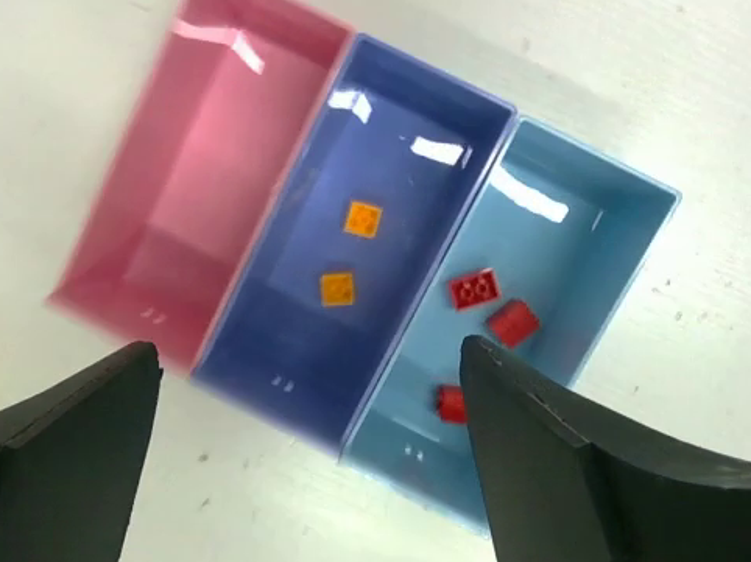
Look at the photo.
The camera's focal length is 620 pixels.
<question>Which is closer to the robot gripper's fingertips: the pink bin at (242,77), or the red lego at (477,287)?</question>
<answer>The red lego.</answer>
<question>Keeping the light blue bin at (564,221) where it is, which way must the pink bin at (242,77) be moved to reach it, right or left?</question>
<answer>Right.</answer>
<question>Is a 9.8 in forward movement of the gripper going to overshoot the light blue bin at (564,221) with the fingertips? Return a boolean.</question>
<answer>True</answer>
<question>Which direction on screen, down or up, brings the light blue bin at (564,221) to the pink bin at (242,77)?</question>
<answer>Up.</answer>
